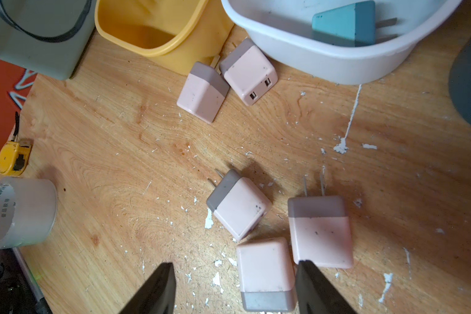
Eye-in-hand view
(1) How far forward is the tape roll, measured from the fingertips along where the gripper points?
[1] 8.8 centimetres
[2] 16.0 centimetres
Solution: 2
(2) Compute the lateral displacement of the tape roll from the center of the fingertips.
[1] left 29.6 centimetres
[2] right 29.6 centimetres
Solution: 1
